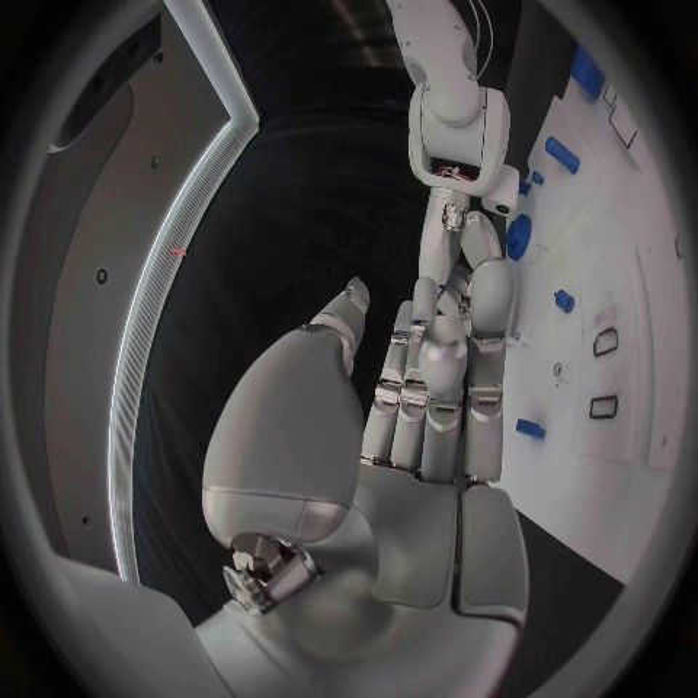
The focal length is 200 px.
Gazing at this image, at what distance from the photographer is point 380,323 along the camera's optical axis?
603 mm

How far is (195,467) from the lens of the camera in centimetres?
63.8

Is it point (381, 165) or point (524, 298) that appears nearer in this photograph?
point (524, 298)

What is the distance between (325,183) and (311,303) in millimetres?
463

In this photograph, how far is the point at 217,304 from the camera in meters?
0.751

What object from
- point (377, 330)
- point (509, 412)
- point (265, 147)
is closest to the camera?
point (509, 412)

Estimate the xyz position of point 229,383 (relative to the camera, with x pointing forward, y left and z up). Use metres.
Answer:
(0.672, 0.478, -0.102)

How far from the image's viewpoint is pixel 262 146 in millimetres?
933

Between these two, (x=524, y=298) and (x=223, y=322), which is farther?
(x=223, y=322)

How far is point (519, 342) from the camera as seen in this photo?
19.7 centimetres

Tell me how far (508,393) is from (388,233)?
0.584 m

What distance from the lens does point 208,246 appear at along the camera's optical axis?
2.772 ft

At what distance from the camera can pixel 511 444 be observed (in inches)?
6.60

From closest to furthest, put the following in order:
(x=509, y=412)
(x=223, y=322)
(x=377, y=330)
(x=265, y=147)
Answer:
1. (x=509, y=412)
2. (x=377, y=330)
3. (x=223, y=322)
4. (x=265, y=147)

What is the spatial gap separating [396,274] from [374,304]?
4.37 inches

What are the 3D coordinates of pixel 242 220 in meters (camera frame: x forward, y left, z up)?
(0.816, 0.554, 0.522)

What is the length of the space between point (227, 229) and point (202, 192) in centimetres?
42.7

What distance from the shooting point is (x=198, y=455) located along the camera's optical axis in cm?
64.5

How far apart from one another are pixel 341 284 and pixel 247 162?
1038mm

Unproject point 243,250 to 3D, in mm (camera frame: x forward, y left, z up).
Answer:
(771, 494, 361)

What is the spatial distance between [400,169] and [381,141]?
203 mm

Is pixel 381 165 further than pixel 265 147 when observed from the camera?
No

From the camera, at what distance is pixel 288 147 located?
33.93 inches
